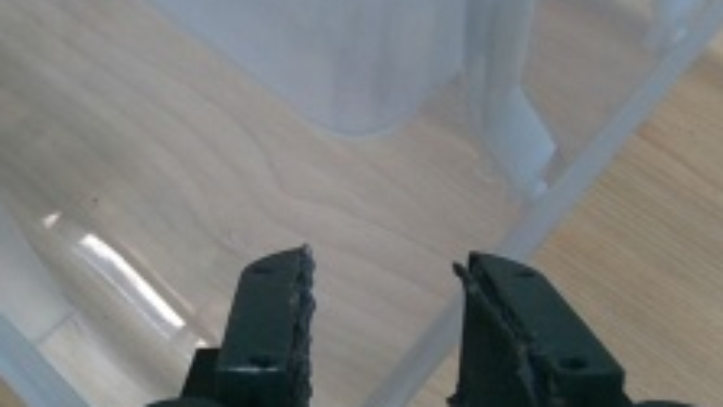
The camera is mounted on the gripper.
Question: what depth is point (392,167) at
Report lengths in mm.
Answer: 246 mm, roughly.

Question: Compare the depth of point (258,56) and the bottom tray seen at (174,252). Which is farther?
Answer: The more distant is point (258,56).

Question: In this picture, how far from the camera is point (389,317), in mm?
Answer: About 217 mm.

Question: Compute the depth of point (385,395) in camera coordinates. Report lengths in mm.
Answer: 201 mm.

Question: Is point (425,317) out past 300 mm from the camera?
Answer: No

